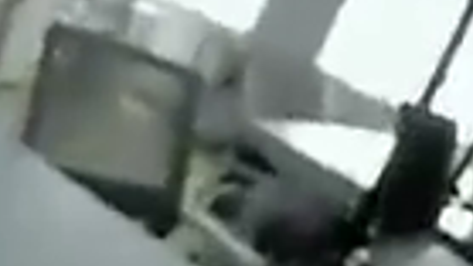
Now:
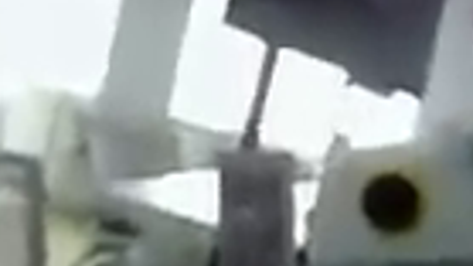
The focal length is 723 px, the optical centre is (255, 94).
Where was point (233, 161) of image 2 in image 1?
[411, 114]
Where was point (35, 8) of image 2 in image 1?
out of view
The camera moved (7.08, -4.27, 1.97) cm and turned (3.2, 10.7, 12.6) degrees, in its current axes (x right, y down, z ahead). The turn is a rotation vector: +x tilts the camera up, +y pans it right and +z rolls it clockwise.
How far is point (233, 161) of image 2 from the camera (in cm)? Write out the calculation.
Same point in image 1: (411, 114)
Lens distortion: small
With the camera's turn undone = (411, 114) rotated by (-3.2, -10.7, -12.6) degrees = (280, 134)
Shift in x = 280 - 233 = 47 px
Pixels from centre = 280 - 255 = 25 px
Depth = (focal length * move right - pixels from centre * move ahead) / shift = (723 * 7.08 - 25 * 1.97) / 47 = (5118.84 - 49.25) / 47 = 5069.59 / 47 = 107.9 cm
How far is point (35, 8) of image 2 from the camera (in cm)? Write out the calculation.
Same point in image 1: out of view, so can't triangulate
Estimated depth: about 549.6 cm
